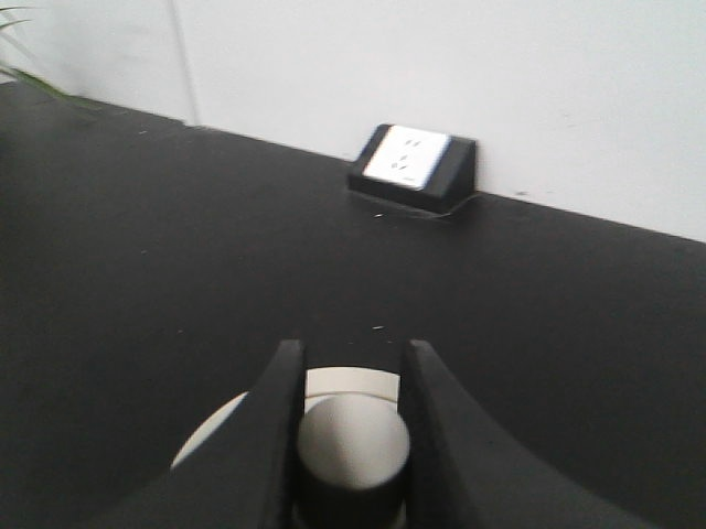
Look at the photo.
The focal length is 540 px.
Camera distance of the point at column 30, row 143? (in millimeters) 979mm from the camera.
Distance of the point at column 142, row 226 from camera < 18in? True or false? false
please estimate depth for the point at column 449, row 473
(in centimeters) Somewhere near 7.5cm.
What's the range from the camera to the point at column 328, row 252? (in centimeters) 59.5cm, roughly.
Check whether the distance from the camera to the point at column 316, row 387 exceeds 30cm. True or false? false
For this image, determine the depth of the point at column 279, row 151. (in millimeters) 876mm, roughly.
